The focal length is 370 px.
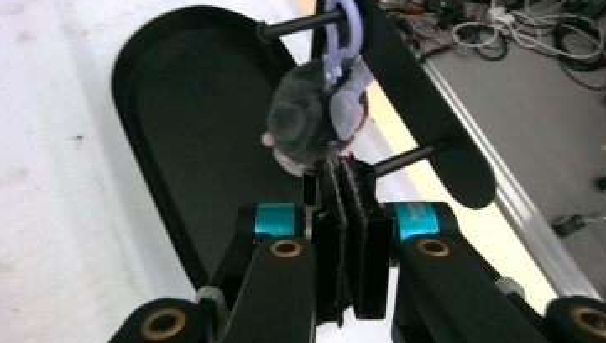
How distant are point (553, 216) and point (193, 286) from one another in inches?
45.16

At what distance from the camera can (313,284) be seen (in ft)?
0.201

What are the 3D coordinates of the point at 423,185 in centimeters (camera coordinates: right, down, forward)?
(11.3, 1.3, 34.2)

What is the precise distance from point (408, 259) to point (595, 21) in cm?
173.4

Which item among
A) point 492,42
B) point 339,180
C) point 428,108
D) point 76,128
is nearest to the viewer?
point 339,180

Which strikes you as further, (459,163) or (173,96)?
(173,96)

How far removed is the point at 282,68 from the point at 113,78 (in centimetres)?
14.7

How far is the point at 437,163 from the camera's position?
0.449 ft

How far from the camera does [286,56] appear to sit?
0.340m

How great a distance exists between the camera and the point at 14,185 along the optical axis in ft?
0.955

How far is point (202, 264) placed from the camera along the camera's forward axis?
28.2 centimetres

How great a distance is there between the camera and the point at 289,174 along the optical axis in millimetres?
317

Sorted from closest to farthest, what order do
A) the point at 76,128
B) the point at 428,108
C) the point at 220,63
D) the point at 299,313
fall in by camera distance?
1. the point at 299,313
2. the point at 428,108
3. the point at 76,128
4. the point at 220,63

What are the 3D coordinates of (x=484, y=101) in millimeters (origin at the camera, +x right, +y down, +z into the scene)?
(592, -228, 1199)

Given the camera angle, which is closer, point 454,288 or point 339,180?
point 454,288

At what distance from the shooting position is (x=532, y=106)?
1.207 metres

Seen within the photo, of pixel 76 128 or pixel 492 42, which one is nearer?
pixel 76 128

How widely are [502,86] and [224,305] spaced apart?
4.525 ft

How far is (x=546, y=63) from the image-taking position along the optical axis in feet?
4.194

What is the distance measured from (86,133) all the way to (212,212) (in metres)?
0.132

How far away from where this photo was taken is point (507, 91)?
4.004ft

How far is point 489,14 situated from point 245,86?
1.276m

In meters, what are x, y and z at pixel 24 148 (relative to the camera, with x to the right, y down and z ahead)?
(-0.235, -0.019, 0.302)
